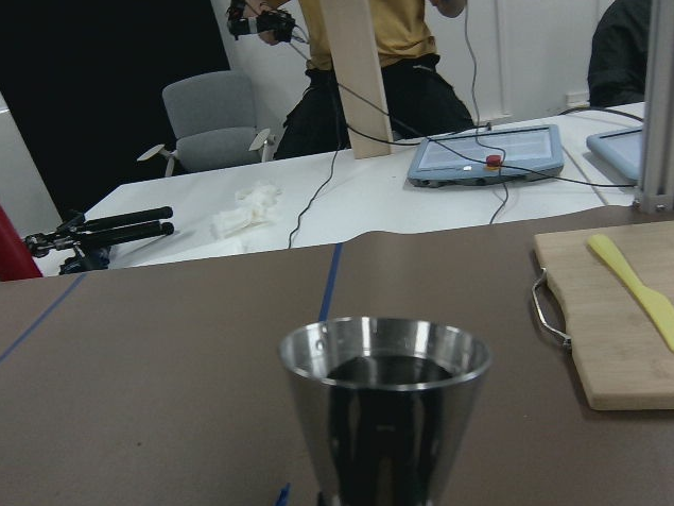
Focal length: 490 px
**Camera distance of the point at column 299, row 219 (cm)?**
100.0 cm from the camera.

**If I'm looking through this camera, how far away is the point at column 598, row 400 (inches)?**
Around 14.1 in.

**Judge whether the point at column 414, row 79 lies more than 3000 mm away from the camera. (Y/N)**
N

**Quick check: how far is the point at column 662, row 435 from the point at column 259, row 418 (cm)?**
They're about 30.7 cm apart.

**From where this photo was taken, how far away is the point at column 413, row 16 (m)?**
That's 1.478 m.

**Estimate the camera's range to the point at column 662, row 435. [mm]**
That's 338 mm.

